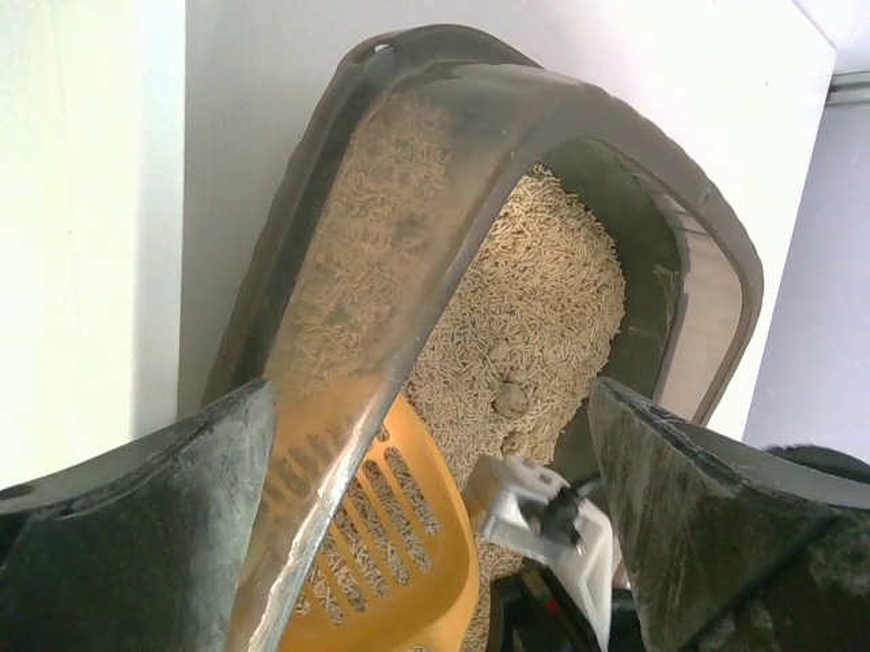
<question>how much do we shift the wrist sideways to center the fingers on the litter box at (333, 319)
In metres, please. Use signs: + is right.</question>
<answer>-0.027</answer>
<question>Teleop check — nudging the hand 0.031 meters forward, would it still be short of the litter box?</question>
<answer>no</answer>
